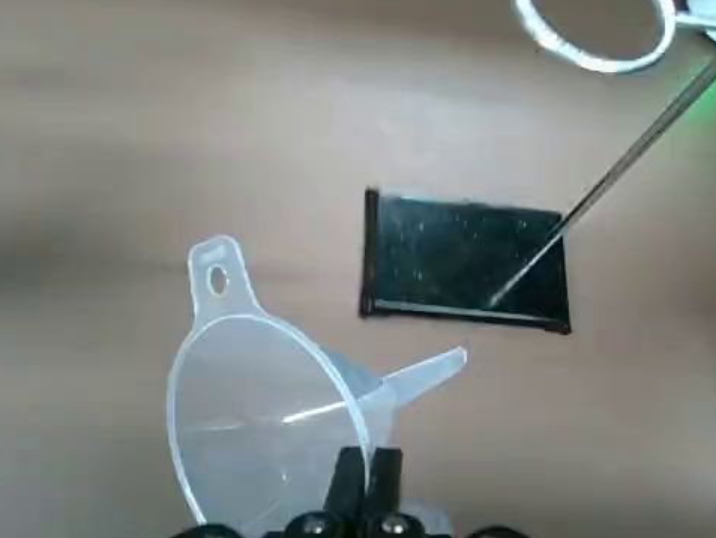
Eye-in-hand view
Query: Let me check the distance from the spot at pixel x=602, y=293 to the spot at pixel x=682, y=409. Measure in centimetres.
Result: About 13.6cm apart.
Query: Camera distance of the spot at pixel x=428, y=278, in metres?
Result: Its depth is about 0.548m.
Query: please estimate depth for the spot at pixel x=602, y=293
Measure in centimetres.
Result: Around 58.0cm.
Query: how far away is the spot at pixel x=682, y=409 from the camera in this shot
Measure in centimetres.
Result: 54.2cm or so.
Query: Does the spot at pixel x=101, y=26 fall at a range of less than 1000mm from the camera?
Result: yes
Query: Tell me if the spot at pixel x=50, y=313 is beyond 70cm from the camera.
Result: no
